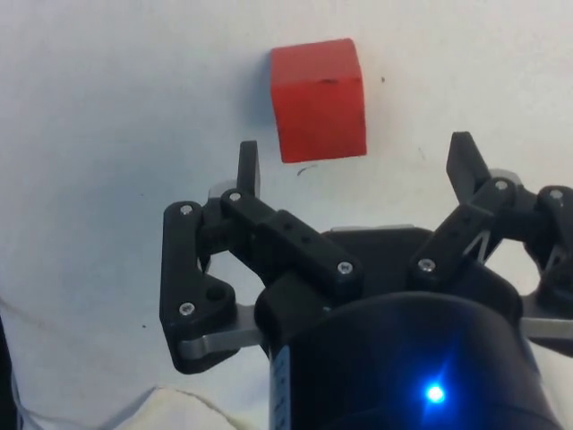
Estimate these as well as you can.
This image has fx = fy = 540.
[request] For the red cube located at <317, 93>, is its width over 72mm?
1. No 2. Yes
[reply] 1.
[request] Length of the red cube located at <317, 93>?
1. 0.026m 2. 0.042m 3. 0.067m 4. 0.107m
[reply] 3.
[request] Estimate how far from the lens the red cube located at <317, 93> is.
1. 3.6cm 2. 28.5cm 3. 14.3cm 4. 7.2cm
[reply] 2.
